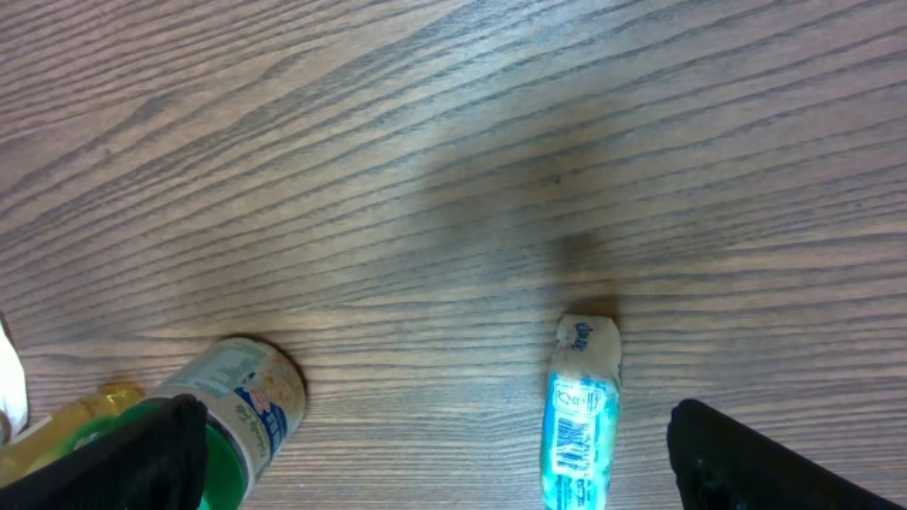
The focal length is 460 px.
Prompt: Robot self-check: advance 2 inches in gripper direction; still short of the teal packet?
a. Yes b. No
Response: a.

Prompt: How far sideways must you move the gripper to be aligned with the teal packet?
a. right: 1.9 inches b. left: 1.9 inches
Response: a.

